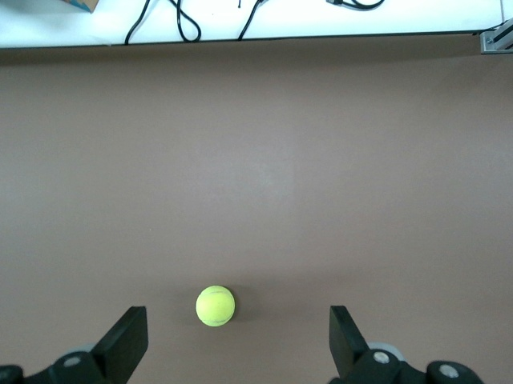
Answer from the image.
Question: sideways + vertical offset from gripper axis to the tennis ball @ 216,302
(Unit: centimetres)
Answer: 5.9 centimetres left, 14.2 centimetres down

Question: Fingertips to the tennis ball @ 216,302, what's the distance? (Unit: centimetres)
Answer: 36.6 centimetres

